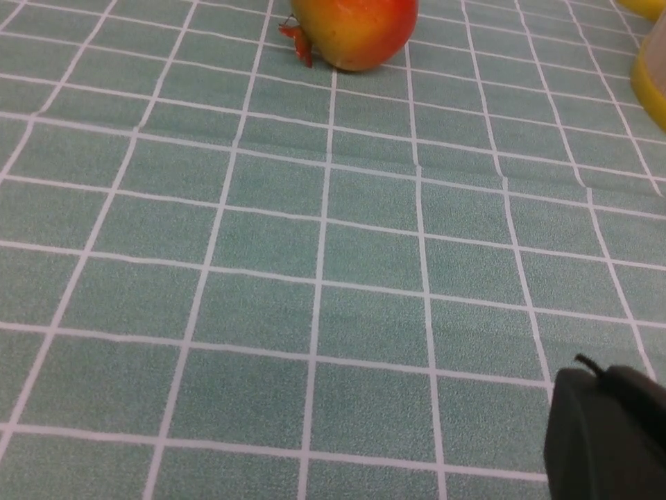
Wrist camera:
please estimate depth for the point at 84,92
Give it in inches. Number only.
12.6
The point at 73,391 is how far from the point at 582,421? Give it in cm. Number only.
17.0
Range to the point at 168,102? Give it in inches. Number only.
12.9
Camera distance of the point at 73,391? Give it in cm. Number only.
21.0
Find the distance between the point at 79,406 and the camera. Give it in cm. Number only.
20.7
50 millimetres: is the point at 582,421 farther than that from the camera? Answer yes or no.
yes
